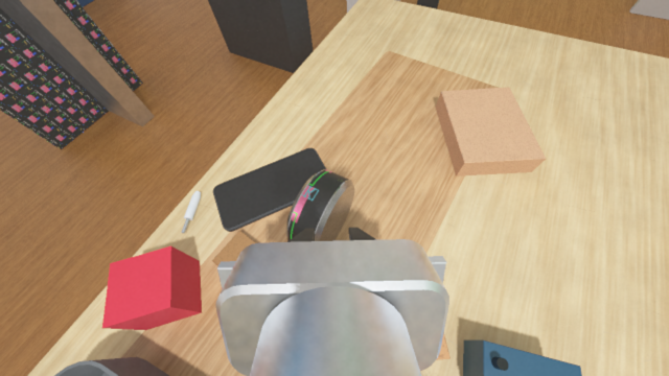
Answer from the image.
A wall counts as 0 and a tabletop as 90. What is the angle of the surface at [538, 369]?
approximately 90°

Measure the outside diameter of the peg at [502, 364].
approximately 0.8 centimetres

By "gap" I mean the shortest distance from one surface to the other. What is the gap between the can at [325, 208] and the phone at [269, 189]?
approximately 1.7 centimetres

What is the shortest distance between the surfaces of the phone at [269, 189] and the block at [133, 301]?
approximately 4.2 centimetres

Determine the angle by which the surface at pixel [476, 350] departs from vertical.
approximately 0°

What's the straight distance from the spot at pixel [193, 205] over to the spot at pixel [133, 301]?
approximately 12.3 centimetres

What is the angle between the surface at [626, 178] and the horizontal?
approximately 0°

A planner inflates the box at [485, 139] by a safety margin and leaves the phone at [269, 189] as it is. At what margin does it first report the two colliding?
approximately 15.4 centimetres

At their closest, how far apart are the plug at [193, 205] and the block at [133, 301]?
approximately 3.7 centimetres

